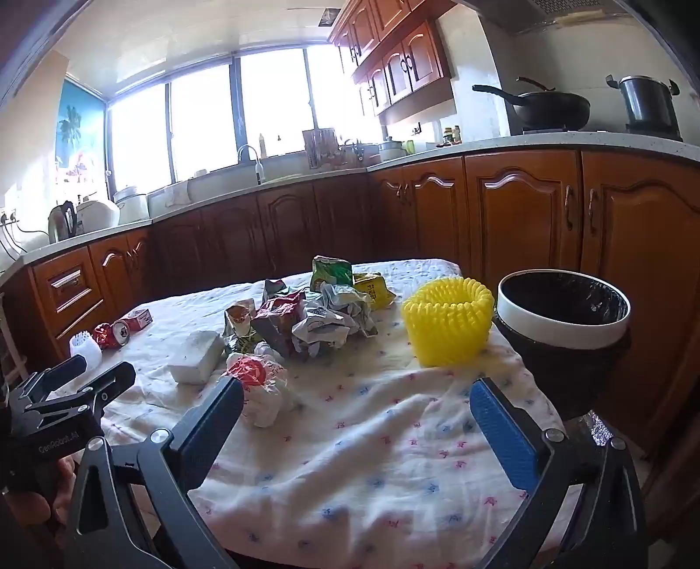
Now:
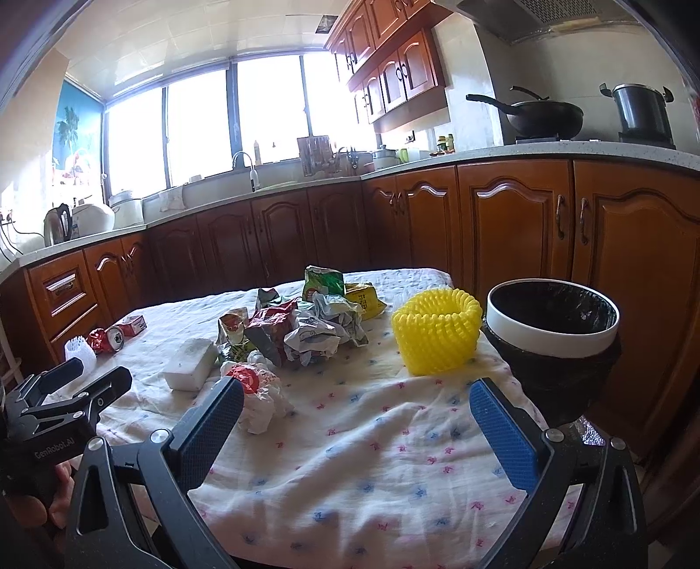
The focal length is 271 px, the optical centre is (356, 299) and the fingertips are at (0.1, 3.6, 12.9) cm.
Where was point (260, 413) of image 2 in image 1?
[266, 406]
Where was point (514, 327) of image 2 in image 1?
[526, 317]
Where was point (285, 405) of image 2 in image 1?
[293, 398]
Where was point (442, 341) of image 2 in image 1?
[453, 331]
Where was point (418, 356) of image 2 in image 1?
[429, 347]
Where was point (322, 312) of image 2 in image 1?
[330, 302]
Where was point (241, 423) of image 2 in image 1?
[247, 416]
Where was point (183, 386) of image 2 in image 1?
[189, 379]
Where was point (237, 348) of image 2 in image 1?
[244, 340]
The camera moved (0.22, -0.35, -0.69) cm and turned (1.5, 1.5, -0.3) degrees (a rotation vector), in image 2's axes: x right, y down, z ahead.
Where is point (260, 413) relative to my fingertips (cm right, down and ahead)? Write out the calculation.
Same point in image 1: (266, 406)
Lens distortion: too large to triangulate
Depth: about 20.8 cm
Right of the camera: about -8.3 cm
Down from the camera: about 9.9 cm
From the fingertips = (right, down, depth) - fingertips = (-8.3, 9.9, 20.8) - (0.1, 3.6, 12.9) = (-8.4, 6.3, 7.9) cm
Between the fingers? no
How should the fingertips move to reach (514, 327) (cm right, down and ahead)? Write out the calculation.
Same point in image 1: (526, 317)
Lens distortion: too large to triangulate
Depth: about 26.9 cm
Right of the camera: about 18.0 cm
Down from the camera: about 3.2 cm
From the fingertips = (right, down, depth) - fingertips = (18.0, 3.2, 26.9) - (0.1, 3.6, 12.9) = (17.9, -0.4, 14.0) cm
Between the fingers? no
